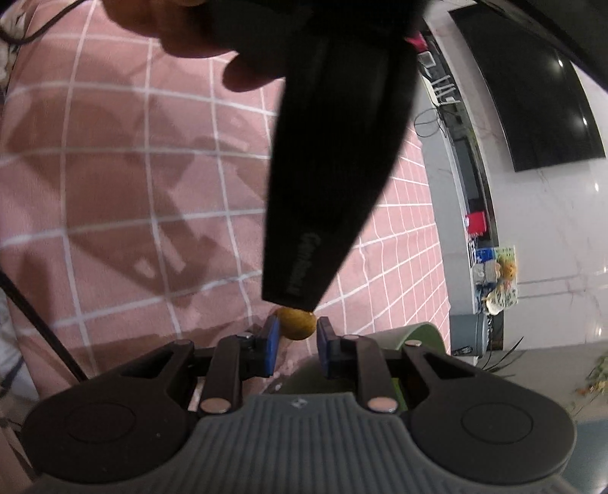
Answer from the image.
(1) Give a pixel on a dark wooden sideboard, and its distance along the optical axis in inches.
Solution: I can't see the dark wooden sideboard here.
